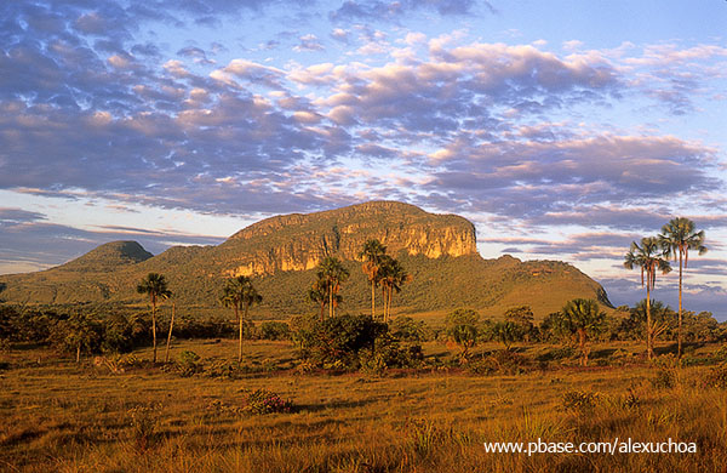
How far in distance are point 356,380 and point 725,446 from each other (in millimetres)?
32227

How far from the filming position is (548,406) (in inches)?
599

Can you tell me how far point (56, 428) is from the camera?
1546 cm

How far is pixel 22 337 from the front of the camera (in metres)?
66.8

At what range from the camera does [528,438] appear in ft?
15.8

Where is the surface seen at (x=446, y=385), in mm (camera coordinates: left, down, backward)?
(-5322, 9517, -29734)

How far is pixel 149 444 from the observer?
8227 mm

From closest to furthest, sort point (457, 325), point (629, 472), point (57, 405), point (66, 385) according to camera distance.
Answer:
point (629, 472) < point (57, 405) < point (66, 385) < point (457, 325)

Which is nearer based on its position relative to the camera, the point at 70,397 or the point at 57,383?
the point at 70,397

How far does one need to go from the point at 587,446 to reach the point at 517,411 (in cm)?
1099

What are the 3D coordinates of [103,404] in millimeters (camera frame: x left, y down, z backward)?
(12418, 8018, -22156)

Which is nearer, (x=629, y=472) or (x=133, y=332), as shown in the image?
(x=629, y=472)

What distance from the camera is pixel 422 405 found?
69.5 ft

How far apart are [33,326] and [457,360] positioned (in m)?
62.2

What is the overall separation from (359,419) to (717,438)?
45.3ft

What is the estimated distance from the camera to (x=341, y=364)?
1714 inches

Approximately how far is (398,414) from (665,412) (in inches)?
531

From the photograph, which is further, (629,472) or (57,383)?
(57,383)

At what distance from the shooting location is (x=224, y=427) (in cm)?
1556

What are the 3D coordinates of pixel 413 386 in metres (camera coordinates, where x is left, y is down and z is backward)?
(-3.25, 9.68, -30.00)

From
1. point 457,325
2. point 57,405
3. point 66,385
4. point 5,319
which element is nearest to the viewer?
point 57,405

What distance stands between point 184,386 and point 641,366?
35064 mm

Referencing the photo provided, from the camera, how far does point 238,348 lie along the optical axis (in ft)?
218
